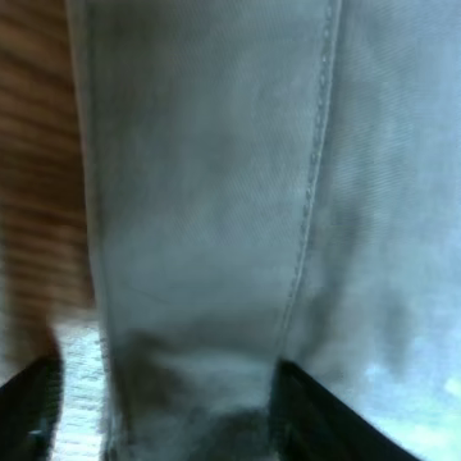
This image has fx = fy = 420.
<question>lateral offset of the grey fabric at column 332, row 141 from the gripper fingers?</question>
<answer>It's 3.3 cm to the right.</answer>
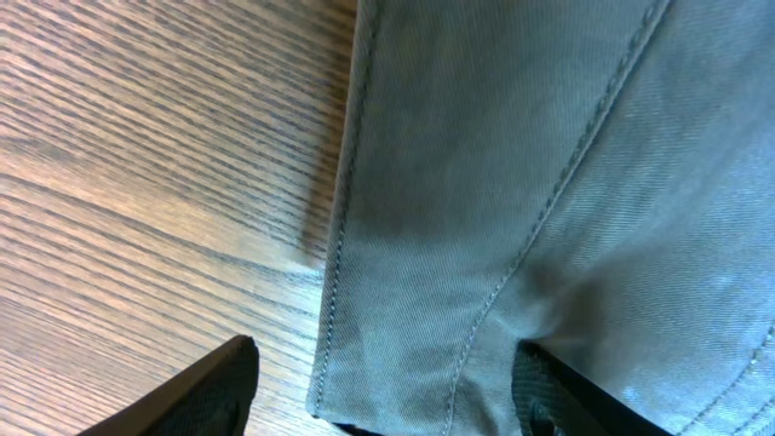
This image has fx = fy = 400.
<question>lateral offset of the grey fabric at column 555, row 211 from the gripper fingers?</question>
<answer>It's 3.7 cm to the right.</answer>
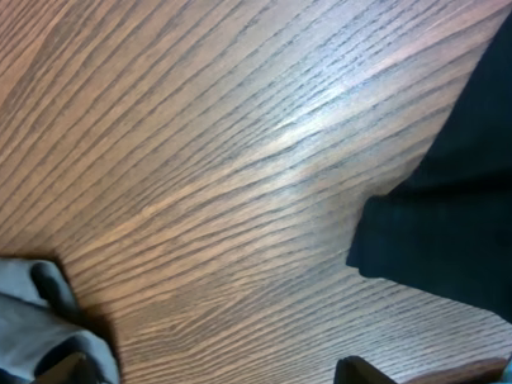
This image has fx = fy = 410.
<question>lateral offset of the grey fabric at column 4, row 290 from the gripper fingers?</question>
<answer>It's 16.1 cm to the left.</answer>
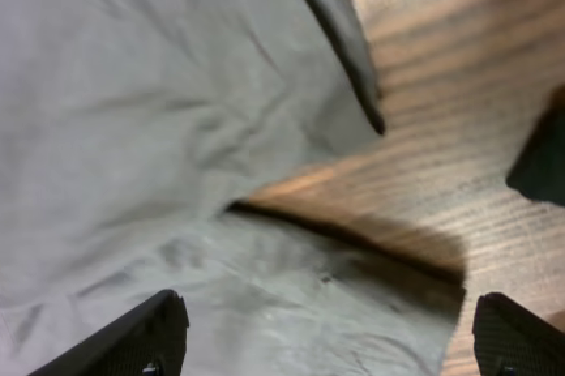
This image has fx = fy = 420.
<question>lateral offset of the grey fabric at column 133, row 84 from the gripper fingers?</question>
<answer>It's 8.7 cm to the left.</answer>
